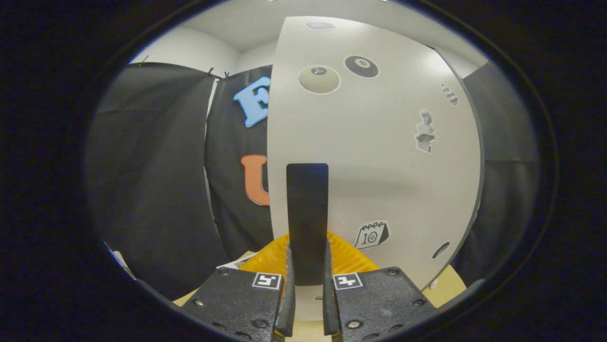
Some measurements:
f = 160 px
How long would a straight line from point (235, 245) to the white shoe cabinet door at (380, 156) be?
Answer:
around 1038 millimeters
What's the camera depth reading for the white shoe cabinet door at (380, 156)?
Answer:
around 160 millimeters
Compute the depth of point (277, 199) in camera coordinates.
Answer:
around 155 millimeters
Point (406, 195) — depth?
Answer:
around 164 millimeters
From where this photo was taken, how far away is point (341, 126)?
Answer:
around 157 millimeters
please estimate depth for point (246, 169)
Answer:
around 807 millimeters
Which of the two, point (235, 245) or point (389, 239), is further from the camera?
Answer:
point (235, 245)
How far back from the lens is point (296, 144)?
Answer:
around 157 millimeters
